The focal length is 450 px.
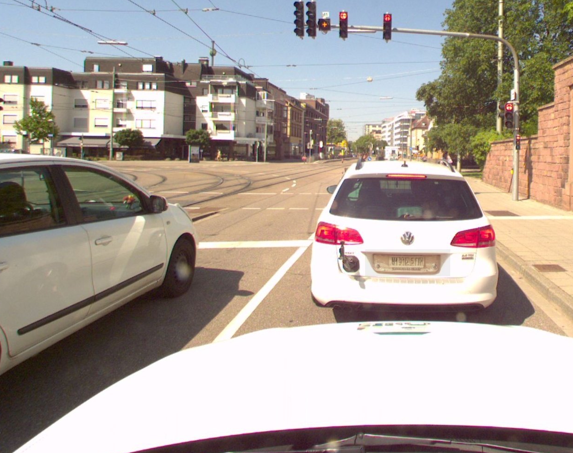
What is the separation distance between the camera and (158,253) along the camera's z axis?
484 cm

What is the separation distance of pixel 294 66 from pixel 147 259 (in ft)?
58.2

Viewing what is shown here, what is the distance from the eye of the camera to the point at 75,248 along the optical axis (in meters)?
3.71

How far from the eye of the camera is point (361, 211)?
3.76 m

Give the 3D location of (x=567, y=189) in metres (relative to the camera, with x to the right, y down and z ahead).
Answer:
(7.18, -0.82, 10.31)

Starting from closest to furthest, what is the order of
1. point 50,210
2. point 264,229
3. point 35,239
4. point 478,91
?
point 35,239, point 50,210, point 264,229, point 478,91

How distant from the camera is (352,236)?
3.76 meters

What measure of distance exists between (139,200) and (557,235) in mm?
6475

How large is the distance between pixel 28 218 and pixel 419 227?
273 centimetres

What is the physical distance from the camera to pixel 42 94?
68786 millimetres

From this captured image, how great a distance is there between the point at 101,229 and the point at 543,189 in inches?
481

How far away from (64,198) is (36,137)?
64.1 metres

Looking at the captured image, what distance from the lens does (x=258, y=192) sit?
17.9 meters

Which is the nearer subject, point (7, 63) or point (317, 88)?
point (317, 88)

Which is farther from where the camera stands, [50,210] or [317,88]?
[317,88]

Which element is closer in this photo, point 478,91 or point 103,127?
point 478,91

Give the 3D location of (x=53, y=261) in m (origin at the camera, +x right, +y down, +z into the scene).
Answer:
(-1.48, 0.19, 3.48)

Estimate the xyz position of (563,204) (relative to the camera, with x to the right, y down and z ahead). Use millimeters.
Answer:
(7203, -466, 10539)

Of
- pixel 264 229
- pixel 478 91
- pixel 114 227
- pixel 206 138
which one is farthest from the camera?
pixel 206 138

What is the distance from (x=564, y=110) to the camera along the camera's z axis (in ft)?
33.7

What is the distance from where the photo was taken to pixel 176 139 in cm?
7380

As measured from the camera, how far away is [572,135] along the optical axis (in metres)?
10.0

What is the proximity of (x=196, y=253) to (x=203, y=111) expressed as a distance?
71606 millimetres
